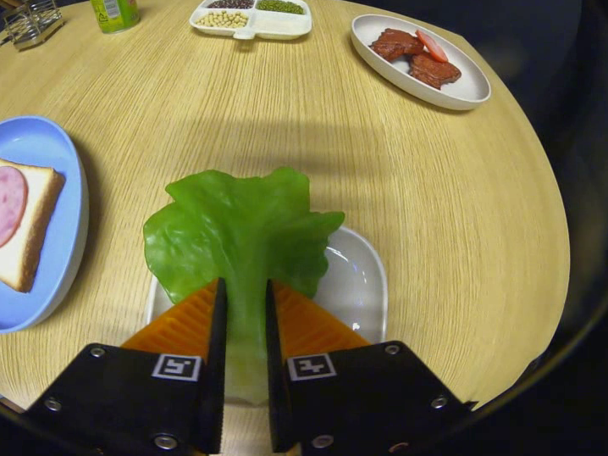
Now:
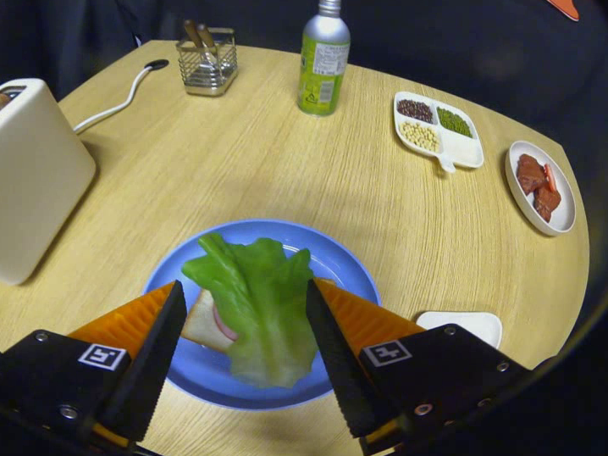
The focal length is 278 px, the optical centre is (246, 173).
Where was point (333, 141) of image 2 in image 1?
[120, 47]
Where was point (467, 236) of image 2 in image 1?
[277, 105]
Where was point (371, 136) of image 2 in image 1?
[165, 33]
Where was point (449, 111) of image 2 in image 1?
[278, 0]
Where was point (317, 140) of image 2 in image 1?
[105, 50]
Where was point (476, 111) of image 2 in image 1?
[324, 1]
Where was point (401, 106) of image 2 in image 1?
[214, 4]
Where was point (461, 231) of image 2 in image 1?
[268, 100]
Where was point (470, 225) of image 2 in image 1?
[285, 92]
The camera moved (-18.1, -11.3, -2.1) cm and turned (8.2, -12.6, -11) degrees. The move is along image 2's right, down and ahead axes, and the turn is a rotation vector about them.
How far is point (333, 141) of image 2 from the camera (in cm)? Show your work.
In image 1: (120, 47)
Lens distortion: too large to triangulate
Depth by eye ≈ 37.2 cm
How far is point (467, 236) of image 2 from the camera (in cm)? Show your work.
In image 1: (277, 105)
Lens distortion: too large to triangulate
Depth by eye ≈ 25.1 cm
